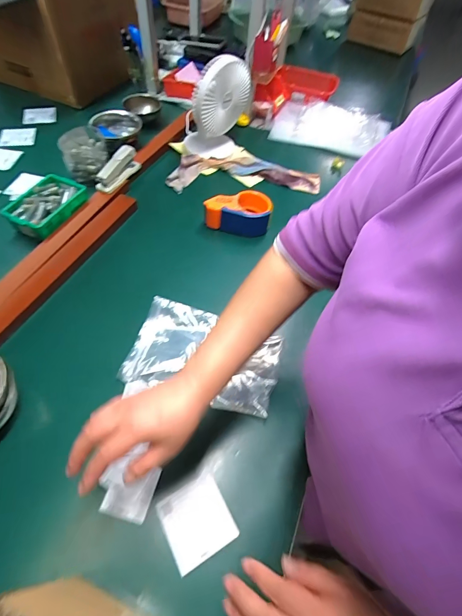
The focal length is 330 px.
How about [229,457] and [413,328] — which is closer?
[413,328]

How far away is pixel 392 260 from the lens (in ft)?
0.75

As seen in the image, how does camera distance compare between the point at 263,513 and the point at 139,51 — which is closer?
the point at 263,513

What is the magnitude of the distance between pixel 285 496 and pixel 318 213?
377 mm

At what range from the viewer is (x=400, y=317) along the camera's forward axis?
0.697 feet

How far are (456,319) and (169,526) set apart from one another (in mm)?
411

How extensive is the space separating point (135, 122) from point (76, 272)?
467 millimetres

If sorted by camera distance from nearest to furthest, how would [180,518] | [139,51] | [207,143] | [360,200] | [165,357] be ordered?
1. [360,200]
2. [180,518]
3. [165,357]
4. [207,143]
5. [139,51]

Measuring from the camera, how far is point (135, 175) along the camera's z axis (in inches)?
30.85

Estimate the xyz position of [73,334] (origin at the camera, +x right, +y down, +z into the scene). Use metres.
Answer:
(-0.308, 0.050, 0.646)

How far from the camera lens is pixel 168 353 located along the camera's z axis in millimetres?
555

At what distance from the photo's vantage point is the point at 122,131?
2.779ft

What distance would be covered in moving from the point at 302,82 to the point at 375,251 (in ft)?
3.46

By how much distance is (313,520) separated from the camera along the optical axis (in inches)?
17.19

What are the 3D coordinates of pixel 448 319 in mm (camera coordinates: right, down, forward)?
(126, 6, 192)

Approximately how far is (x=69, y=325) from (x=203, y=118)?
527 millimetres

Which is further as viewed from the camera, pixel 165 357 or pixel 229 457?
pixel 165 357

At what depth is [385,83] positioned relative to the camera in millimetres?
1303

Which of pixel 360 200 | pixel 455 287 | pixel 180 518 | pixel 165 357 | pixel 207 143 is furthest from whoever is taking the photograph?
pixel 207 143

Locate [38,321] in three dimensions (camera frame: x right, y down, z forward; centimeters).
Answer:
(-34.5, 2.4, 59.1)

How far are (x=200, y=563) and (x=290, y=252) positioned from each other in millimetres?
384

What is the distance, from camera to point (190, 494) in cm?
44.3

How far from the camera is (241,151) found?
0.87 meters
